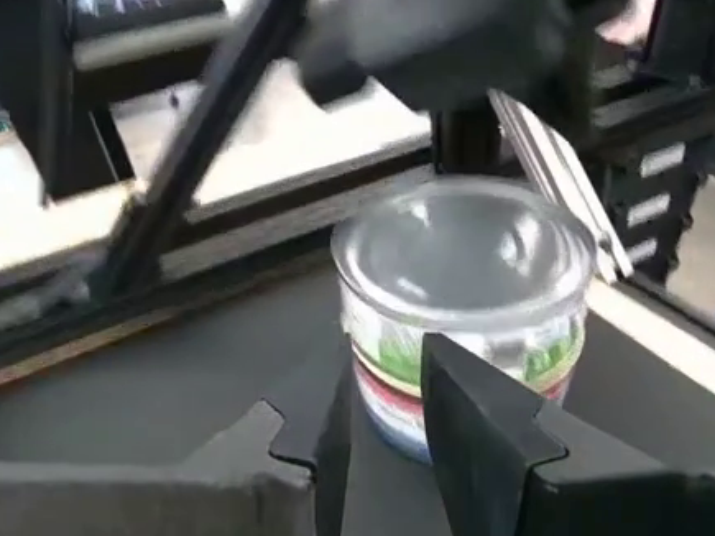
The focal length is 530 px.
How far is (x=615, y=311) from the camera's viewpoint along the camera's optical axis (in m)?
0.253

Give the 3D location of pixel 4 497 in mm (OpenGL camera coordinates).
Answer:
(-23, -15, -34)

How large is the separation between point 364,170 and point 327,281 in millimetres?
93

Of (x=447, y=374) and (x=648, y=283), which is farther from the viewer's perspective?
(x=648, y=283)

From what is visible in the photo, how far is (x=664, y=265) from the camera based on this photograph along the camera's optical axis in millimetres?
478

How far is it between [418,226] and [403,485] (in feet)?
0.306

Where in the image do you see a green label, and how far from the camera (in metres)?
(400, 354), 0.164 metres

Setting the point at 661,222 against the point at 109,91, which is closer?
the point at 661,222

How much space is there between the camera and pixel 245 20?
0.246 m

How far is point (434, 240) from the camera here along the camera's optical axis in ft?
0.616

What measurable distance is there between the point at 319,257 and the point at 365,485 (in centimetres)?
14.7

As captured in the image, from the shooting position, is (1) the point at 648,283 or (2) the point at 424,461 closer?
(2) the point at 424,461

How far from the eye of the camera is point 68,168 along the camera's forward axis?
1.859 feet

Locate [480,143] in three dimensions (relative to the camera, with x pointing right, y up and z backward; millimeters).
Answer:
(68, 68, -296)

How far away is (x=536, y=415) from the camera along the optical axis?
70mm

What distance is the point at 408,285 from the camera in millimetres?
169

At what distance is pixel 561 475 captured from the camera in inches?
2.19

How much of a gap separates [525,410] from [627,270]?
227 mm
